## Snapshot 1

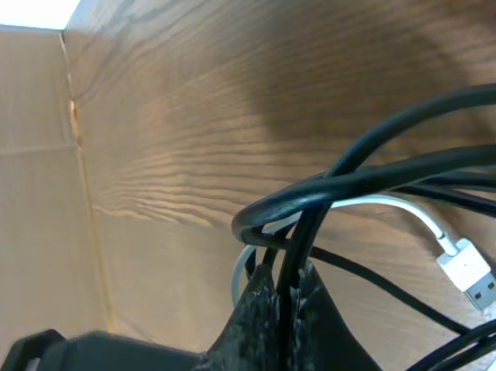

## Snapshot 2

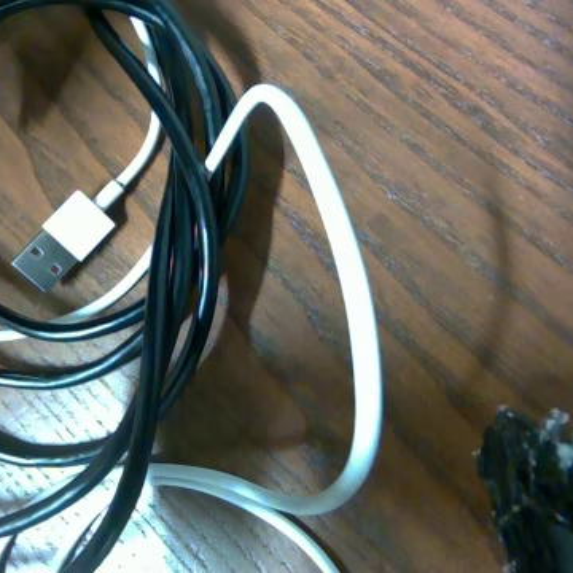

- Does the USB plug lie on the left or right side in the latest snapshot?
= left
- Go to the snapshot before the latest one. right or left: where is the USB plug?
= right
